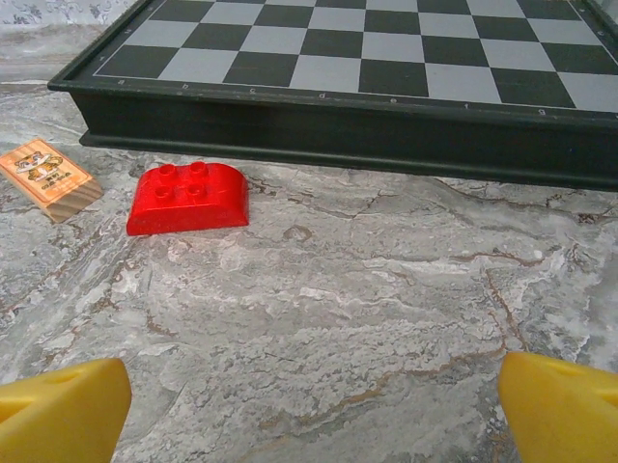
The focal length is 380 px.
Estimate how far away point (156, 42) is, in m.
0.25
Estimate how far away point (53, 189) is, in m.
0.20
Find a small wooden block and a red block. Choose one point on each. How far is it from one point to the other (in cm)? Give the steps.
Small wooden block: pixel (45, 176), depth ≈ 20.7 cm
Red block: pixel (200, 195), depth ≈ 18.9 cm
Gap across the image ≈ 9.3 cm
Depth gap = 20.7 − 18.9 = 1.8 cm
Total distance = √(gap across the image² + depth gap²) = √(9.3² + 1.8²) = 9.5 cm
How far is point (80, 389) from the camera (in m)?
0.08
